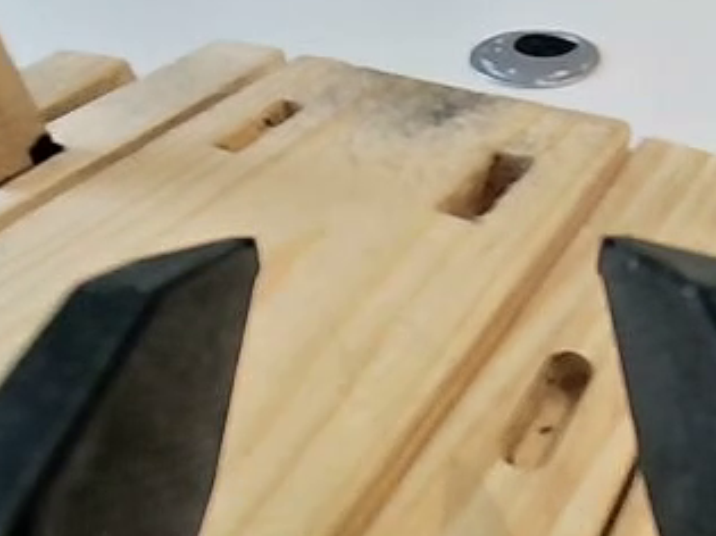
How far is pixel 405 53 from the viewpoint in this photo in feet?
1.05

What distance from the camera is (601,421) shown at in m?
0.13

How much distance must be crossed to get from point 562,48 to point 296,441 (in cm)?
23.8

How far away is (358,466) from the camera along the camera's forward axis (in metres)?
0.13

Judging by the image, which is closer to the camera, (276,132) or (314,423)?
(314,423)

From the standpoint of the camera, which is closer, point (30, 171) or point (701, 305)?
point (701, 305)

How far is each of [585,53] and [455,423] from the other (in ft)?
0.72

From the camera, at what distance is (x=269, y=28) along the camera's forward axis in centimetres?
36.0

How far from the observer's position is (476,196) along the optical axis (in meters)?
0.20

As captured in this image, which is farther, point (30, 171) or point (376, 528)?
point (30, 171)

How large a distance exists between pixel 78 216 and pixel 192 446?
13.6 cm

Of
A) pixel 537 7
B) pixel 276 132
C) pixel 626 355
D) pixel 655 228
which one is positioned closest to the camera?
pixel 626 355

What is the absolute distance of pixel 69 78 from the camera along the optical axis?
0.28m

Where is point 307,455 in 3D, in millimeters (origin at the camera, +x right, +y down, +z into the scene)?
(-9, 35, 130)

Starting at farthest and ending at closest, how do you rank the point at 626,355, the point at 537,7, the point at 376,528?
the point at 537,7 > the point at 376,528 > the point at 626,355

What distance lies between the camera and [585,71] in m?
0.28

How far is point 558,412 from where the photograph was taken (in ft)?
0.46

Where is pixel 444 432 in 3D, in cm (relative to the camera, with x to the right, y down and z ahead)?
(1.7, 3.2, 13.5)

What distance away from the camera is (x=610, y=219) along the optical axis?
179 mm

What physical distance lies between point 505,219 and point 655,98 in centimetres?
13.0

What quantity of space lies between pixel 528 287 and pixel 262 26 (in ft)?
0.85

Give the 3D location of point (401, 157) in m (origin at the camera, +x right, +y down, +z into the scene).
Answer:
(0.013, -0.033, 0.204)
